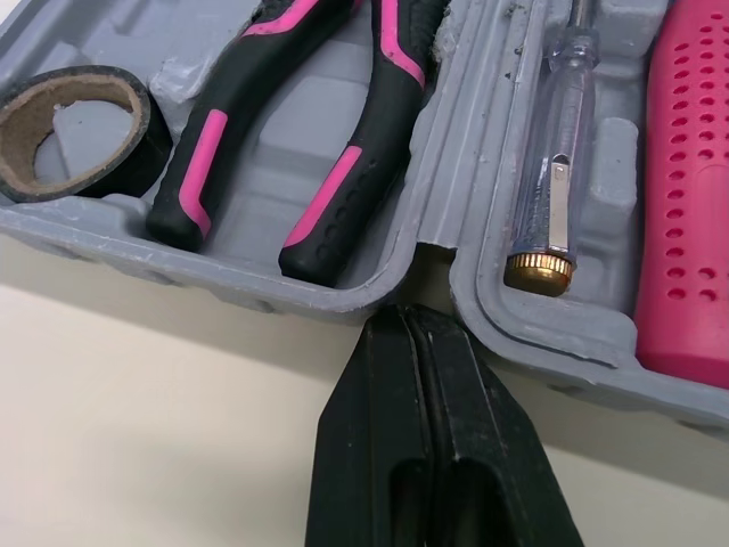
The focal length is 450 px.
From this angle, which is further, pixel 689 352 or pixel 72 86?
pixel 72 86

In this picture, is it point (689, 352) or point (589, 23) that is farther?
point (589, 23)

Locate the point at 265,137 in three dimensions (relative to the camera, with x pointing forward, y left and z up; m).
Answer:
(0.114, 0.025, 0.035)

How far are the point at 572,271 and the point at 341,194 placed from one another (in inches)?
2.01

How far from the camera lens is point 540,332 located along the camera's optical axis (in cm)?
7.8

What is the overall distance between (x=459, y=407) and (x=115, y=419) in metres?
0.08

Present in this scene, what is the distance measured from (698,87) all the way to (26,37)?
17.2 cm

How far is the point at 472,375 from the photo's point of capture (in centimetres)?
7.0

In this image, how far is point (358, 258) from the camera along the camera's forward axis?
0.10 meters

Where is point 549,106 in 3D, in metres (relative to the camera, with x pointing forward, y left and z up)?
(0.108, -0.045, 0.041)

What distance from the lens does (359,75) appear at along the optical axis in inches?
4.70

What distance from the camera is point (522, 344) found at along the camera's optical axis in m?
0.08

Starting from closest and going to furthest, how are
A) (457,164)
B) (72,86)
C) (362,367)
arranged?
(362,367)
(457,164)
(72,86)

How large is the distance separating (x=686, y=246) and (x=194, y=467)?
113 millimetres

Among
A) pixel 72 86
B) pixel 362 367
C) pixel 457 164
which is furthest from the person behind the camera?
pixel 72 86

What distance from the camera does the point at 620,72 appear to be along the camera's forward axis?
11.8cm

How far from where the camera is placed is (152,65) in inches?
5.01

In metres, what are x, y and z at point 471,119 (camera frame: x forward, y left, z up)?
(0.101, -0.024, 0.035)

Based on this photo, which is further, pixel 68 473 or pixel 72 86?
pixel 72 86

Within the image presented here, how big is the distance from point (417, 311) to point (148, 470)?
0.226ft

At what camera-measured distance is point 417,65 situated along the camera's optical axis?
0.357 feet

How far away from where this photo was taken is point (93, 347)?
108mm

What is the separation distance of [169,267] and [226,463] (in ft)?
0.15
